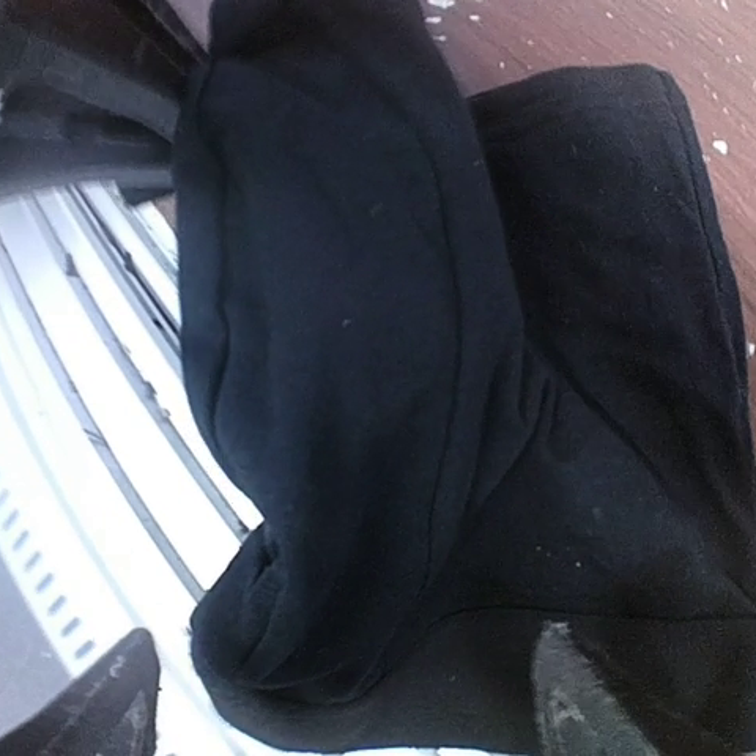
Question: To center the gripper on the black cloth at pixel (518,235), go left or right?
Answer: Right

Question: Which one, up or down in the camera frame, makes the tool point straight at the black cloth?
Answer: Up

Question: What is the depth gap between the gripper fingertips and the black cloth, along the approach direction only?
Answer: ~0.084 m

